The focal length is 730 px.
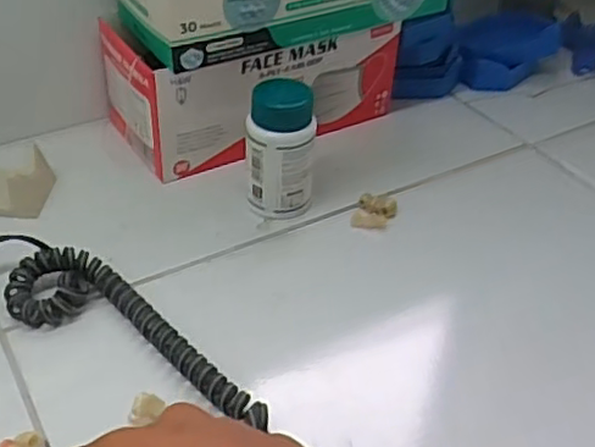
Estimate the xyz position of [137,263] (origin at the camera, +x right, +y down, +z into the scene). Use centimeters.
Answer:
(-9.9, 2.4, 44.3)

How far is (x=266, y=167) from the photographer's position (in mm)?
459

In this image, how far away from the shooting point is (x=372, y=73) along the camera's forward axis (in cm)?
55.9

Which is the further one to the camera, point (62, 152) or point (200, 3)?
point (62, 152)

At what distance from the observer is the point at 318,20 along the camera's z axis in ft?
1.592

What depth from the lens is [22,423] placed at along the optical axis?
0.350 meters

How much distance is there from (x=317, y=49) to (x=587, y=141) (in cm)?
22.7

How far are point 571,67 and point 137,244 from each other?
1.410 ft

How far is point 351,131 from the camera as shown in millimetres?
571

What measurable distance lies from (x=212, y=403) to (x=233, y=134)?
21.5 cm

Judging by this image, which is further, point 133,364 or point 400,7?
point 400,7

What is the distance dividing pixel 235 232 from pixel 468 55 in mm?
277

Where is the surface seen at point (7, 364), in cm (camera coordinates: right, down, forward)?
(-15.4, 7.5, 37.6)

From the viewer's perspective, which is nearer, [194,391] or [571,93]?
[194,391]

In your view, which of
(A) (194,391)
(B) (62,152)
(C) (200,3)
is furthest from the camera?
(B) (62,152)

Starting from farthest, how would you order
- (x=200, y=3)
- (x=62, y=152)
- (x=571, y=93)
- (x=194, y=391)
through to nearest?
1. (x=571, y=93)
2. (x=62, y=152)
3. (x=200, y=3)
4. (x=194, y=391)

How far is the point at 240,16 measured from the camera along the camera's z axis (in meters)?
0.451

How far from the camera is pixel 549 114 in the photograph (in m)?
0.617

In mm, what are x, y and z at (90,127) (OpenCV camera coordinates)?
(-163, -76, 566)

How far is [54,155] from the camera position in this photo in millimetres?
533

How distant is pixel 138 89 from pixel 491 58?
0.305 m

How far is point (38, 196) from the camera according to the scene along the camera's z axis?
1.587 ft

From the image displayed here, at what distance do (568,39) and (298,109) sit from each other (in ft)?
1.216
